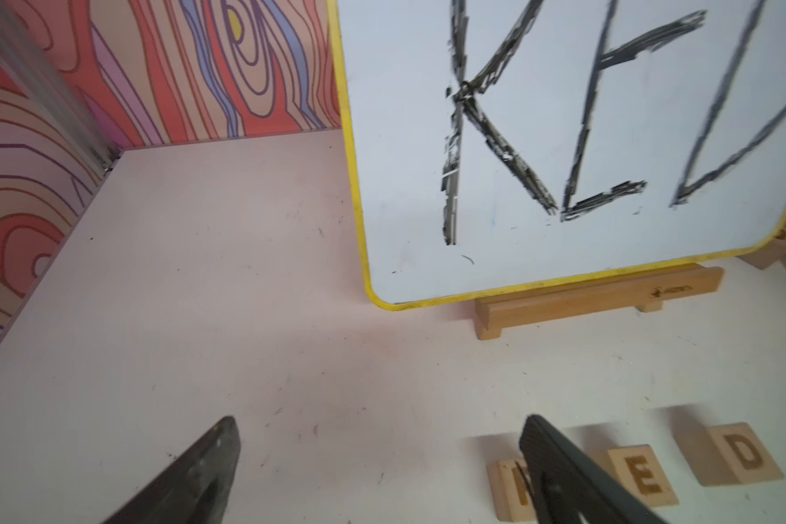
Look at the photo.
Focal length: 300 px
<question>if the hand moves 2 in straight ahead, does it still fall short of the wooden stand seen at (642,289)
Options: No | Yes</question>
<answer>Yes</answer>
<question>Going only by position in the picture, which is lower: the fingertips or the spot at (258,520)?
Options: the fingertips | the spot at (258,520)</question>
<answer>the spot at (258,520)</answer>
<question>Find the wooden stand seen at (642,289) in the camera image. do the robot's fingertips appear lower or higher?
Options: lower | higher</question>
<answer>lower</answer>
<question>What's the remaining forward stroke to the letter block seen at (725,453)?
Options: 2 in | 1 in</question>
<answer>2 in</answer>
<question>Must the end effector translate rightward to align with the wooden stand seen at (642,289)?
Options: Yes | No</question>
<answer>Yes</answer>
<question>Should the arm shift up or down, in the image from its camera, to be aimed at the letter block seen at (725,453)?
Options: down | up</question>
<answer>down</answer>
